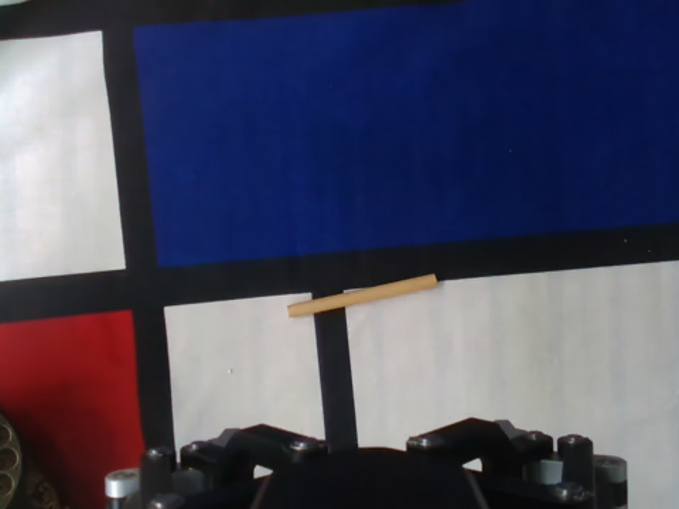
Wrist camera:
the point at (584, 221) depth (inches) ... 17
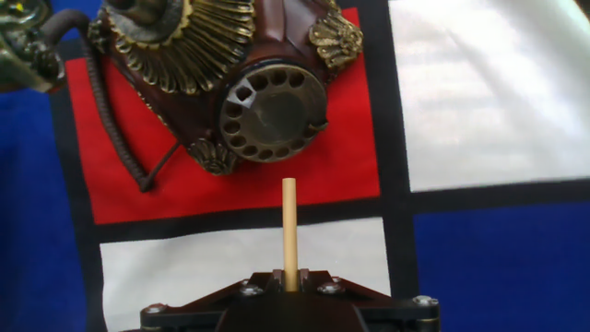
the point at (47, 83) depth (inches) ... 9
